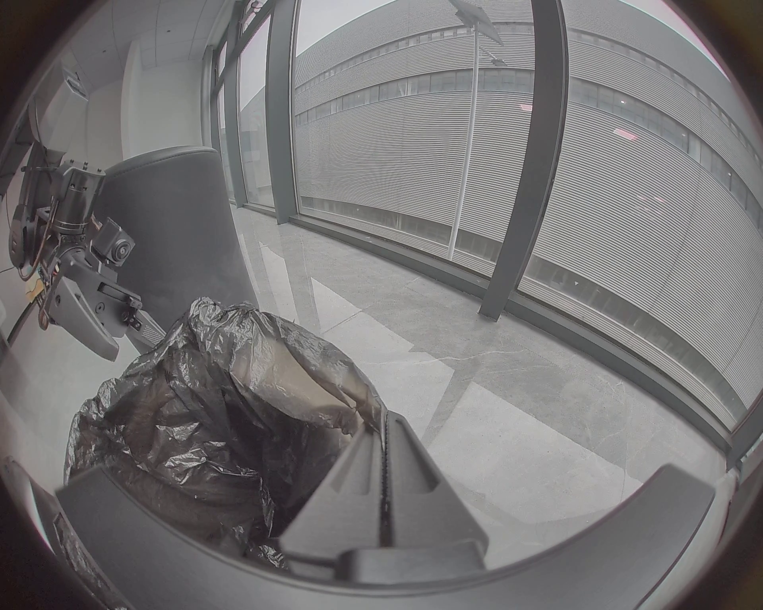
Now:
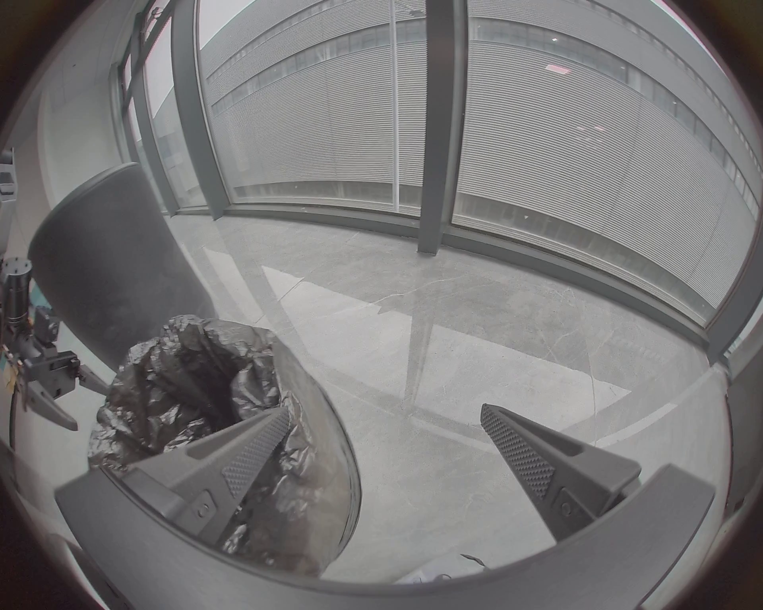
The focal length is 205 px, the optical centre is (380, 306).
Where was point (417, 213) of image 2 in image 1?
[485, 271]
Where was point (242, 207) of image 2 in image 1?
[308, 220]
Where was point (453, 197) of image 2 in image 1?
[527, 261]
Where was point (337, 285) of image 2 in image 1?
[391, 331]
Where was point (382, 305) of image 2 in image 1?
[435, 366]
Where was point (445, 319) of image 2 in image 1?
[498, 399]
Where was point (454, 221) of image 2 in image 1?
[520, 287]
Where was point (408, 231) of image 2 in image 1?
[472, 288]
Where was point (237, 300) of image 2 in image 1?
[283, 315]
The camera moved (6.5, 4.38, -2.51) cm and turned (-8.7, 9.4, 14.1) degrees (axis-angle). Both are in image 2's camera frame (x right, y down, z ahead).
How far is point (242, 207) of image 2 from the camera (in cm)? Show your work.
Match in image 1: (308, 220)
Lens distortion: too large to triangulate
Depth ≈ 105.4 cm
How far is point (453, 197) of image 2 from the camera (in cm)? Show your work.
Match in image 1: (527, 261)
Lens distortion: too large to triangulate
Depth ≈ 60.4 cm
